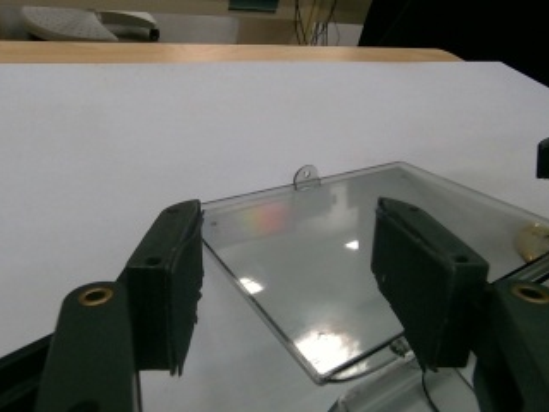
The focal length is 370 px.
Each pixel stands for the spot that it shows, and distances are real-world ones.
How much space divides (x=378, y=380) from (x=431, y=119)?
0.298 metres

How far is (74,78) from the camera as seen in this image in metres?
0.283

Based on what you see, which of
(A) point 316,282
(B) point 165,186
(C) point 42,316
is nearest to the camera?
(C) point 42,316

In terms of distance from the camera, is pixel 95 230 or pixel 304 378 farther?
pixel 95 230

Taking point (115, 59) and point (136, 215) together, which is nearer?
point (136, 215)

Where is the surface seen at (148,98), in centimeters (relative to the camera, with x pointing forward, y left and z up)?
(28.6, 9.9, 8.4)

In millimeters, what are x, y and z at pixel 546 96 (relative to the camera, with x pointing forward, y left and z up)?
(525, -367, 148)

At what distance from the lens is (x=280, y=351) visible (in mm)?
161

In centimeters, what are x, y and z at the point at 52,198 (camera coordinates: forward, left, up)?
(19.2, 11.9, 0.4)

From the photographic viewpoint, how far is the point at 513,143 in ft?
1.264

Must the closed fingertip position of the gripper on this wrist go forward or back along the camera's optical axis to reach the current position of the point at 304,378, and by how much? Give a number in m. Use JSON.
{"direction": "forward", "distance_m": 0.041}

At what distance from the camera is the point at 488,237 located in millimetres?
252

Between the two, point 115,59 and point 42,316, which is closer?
point 42,316

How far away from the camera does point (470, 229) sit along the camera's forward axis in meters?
0.257

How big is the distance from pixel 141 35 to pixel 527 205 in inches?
70.32

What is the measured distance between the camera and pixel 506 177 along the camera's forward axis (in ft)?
1.079

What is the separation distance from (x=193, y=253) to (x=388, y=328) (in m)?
0.133

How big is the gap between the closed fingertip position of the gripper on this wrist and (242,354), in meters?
0.071

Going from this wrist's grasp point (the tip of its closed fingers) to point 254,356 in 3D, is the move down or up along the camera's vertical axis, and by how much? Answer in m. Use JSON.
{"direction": "down", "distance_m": 0.056}

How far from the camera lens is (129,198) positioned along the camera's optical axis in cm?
20.6

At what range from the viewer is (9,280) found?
153mm

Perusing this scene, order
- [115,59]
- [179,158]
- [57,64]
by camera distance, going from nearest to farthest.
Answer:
1. [179,158]
2. [57,64]
3. [115,59]

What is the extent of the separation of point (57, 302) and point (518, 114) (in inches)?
19.90

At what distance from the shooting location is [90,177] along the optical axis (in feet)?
0.688

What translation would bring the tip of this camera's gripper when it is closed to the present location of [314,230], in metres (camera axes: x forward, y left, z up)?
(0.109, -0.021, -0.007)

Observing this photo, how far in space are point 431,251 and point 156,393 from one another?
0.115 m

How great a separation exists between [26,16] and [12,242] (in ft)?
5.727
